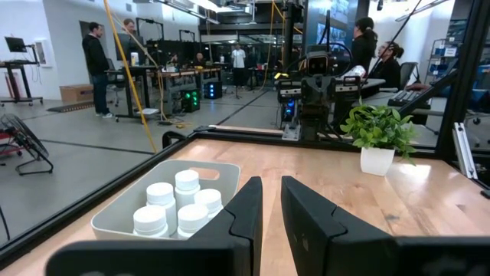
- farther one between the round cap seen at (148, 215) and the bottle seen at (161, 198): bottle
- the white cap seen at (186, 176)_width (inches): 1.4
